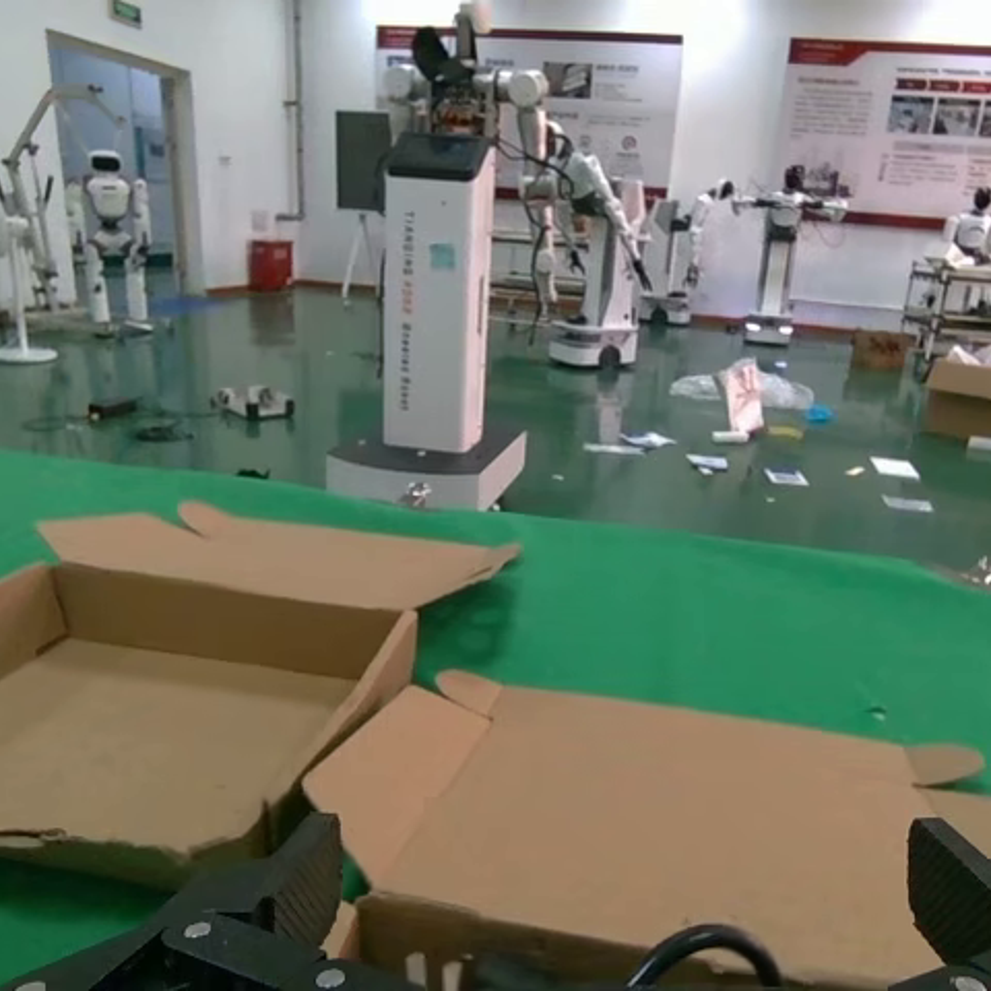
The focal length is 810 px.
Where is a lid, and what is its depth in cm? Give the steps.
Location: (302, 562)
Edge pixels: (44, 524), (476, 581)
Apparent size = √((476 - 44)² + (581 - 524)²) = 436 px
True size ≈ 30.7 cm
Distance = focal length · true size / apparent size = 810 · 30.7 / 436 = 57.0 cm
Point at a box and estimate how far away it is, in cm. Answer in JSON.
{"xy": [114, 713], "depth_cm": 45.8}
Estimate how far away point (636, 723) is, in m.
0.473
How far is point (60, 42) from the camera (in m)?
5.259
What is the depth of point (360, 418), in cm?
420.9
